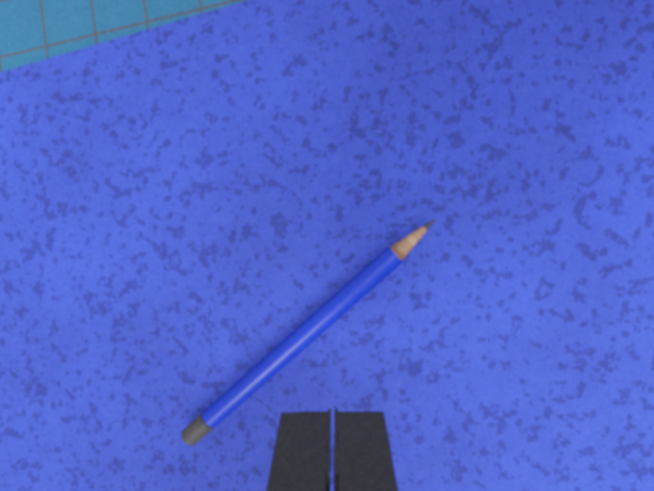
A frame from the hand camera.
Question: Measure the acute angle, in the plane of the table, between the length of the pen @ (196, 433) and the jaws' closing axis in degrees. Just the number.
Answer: 42

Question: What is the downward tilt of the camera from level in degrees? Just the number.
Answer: 78

